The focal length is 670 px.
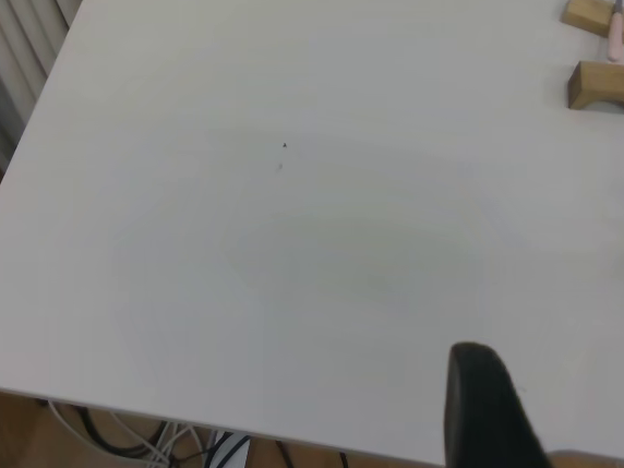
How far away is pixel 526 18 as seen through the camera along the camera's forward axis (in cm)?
62.9

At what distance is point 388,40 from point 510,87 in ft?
0.387

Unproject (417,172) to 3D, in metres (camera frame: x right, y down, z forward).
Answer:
(0.087, -0.051, 0.553)

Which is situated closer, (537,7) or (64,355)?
(64,355)

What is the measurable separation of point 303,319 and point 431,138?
19.5 cm

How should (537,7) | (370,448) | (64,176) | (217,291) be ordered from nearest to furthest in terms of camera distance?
(370,448)
(217,291)
(64,176)
(537,7)

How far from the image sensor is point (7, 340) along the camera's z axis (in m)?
0.492

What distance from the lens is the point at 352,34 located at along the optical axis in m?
0.622

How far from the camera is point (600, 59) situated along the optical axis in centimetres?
60.6

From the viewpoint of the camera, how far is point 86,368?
482mm

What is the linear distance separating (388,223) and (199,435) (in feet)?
3.516

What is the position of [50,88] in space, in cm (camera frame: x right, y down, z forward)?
(-22.9, -12.7, 59.7)

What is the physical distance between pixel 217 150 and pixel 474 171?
215mm

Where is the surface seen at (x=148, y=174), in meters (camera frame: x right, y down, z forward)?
(-0.134, -0.050, 0.556)

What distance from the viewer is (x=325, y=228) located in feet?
1.740

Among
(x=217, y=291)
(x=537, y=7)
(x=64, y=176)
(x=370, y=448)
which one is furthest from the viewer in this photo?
(x=537, y=7)

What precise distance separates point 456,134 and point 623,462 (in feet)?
0.922

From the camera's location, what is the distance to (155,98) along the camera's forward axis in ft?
1.938

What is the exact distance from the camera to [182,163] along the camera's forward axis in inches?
22.04

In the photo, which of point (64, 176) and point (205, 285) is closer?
point (205, 285)

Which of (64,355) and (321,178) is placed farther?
(321,178)

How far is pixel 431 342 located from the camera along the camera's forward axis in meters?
0.487

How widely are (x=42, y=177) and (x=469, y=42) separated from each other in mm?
393
